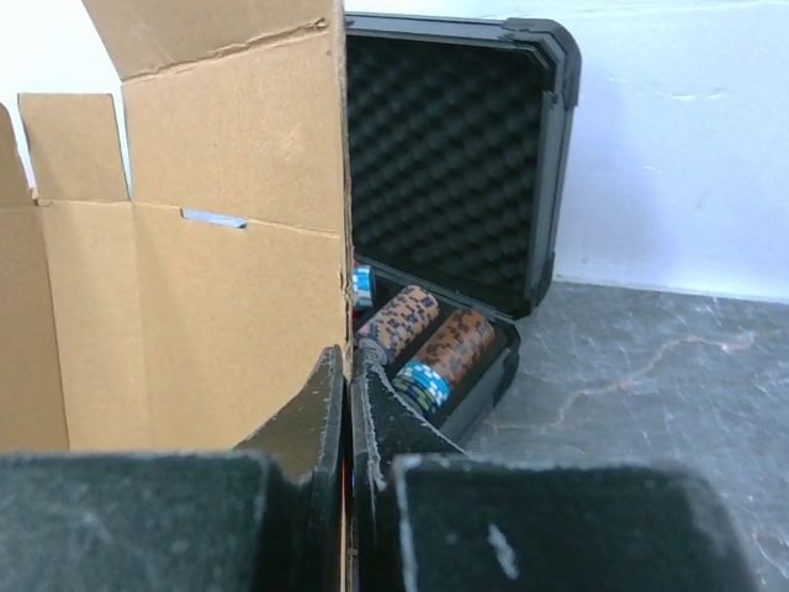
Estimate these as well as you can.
**Question:** Which direction, right or left, would a robot push the smaller brown cardboard box at column 70, row 320 to get it to the case at column 462, row 85?
**Answer:** right

**Question:** The case at column 462, row 85 stays where it is. Does the smaller brown cardboard box at column 70, row 320 need to move up or down in the image to get there?
**Answer:** up

**Question:** Would the gripper's fingertips be short of the smaller brown cardboard box at column 70, row 320 after a 5 cm push forward?
**Answer:** Yes

